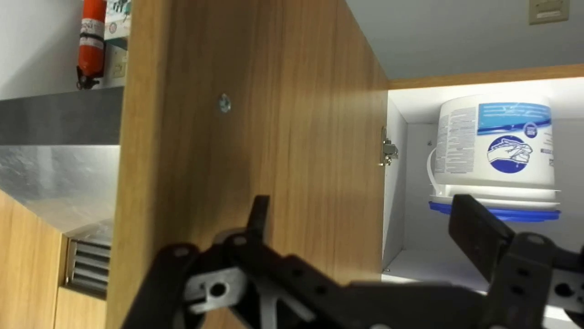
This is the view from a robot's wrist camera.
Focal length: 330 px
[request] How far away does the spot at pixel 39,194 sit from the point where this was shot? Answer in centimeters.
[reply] It's roughly 65.9 cm from the lens.
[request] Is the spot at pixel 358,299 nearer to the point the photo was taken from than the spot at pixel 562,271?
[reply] Yes.
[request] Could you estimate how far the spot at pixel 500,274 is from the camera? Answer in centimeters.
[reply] Around 9.1 cm.
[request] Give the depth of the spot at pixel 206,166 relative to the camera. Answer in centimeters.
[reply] Roughly 14.1 cm.
